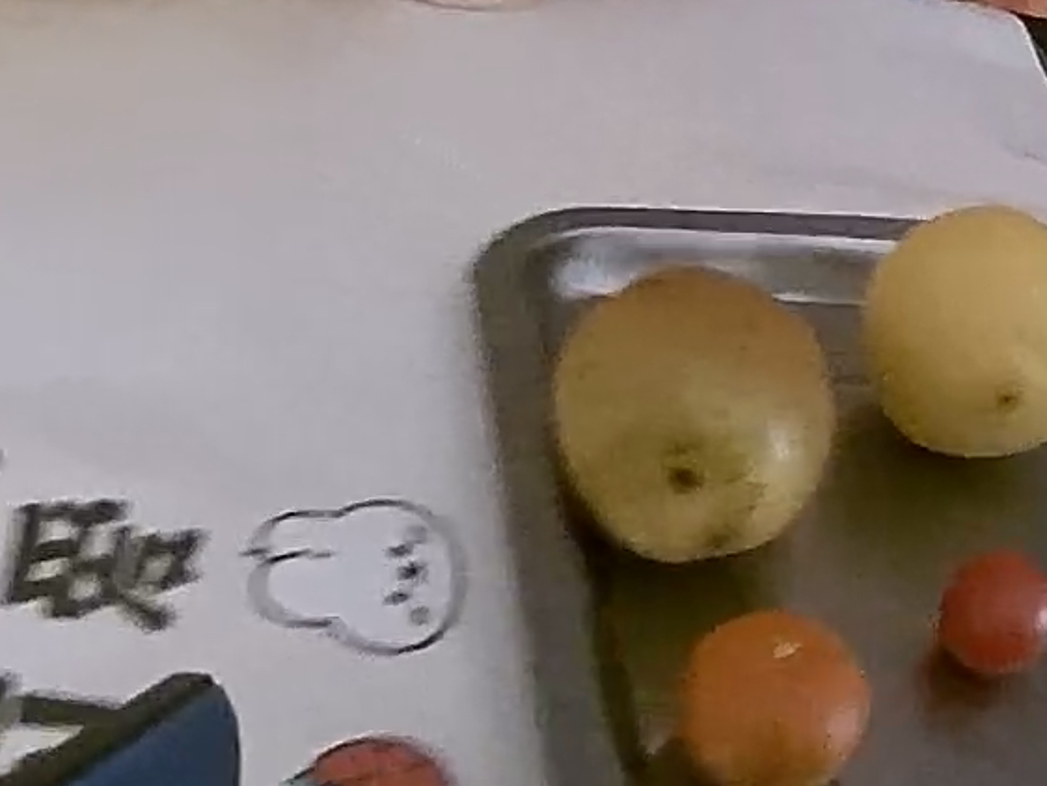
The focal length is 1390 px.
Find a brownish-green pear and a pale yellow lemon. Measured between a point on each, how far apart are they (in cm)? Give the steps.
Brownish-green pear: at (690, 412), depth ≈ 25.0 cm
Pale yellow lemon: at (982, 332), depth ≈ 29.2 cm
Offset in the image plane ≈ 6.5 cm
Depth offset = 29.2 - 25.0 = 4.2 cm
Total distance = sqrt(offset in the image plane^2 + depth offset^2) = sqrt(6.5^2 + 4.2^2) = 7.7 cm
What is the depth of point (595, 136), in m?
0.423
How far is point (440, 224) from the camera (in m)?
0.364
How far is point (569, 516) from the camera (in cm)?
26.8
